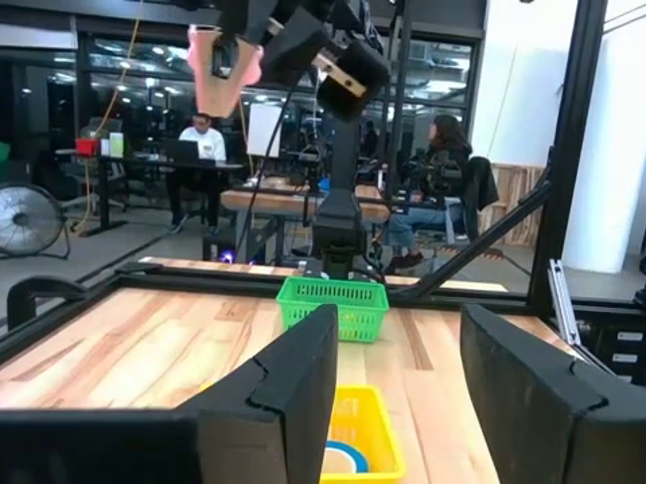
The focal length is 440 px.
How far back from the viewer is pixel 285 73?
1.063ft

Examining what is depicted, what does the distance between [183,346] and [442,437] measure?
335 millimetres

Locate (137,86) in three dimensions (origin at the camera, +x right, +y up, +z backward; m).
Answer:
(-1.925, 1.629, -4.751)

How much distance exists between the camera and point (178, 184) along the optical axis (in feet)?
14.214

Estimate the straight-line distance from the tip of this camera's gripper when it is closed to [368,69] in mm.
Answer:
285

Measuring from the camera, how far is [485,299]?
2.516ft

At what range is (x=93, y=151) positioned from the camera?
4.112m

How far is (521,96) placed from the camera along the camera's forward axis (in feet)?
14.376

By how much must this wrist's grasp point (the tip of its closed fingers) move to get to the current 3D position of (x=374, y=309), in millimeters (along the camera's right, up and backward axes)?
(51, -71, -476)

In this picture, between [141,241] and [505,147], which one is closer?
[141,241]

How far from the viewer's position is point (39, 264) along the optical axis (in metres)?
3.506

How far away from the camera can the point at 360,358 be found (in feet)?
1.855

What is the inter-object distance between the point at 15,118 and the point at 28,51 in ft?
2.354

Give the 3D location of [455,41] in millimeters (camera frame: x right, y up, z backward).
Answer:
(1408, 2134, -4511)

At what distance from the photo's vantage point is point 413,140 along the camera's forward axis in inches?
179.45

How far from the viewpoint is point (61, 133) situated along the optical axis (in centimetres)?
488.0

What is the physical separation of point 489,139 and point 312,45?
183.91 inches

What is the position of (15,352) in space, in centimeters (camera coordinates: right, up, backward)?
(-35.0, -12.7, -52.7)

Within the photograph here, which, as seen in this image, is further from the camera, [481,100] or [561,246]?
[481,100]

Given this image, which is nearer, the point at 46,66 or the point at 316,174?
the point at 316,174

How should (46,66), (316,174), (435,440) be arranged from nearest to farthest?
(435,440) < (316,174) < (46,66)

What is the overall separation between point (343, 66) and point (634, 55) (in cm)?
420.3

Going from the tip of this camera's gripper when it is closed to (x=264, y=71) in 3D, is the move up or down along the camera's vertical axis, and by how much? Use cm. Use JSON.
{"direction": "up", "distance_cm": 13.6}

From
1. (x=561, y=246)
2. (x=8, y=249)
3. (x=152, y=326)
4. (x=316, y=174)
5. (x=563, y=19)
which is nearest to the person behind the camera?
(x=152, y=326)

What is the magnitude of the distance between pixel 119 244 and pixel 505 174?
389.2 centimetres

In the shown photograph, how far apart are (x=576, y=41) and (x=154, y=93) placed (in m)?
4.764

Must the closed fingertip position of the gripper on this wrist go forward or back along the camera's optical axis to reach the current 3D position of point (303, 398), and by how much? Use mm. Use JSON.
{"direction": "back", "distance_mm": 39}
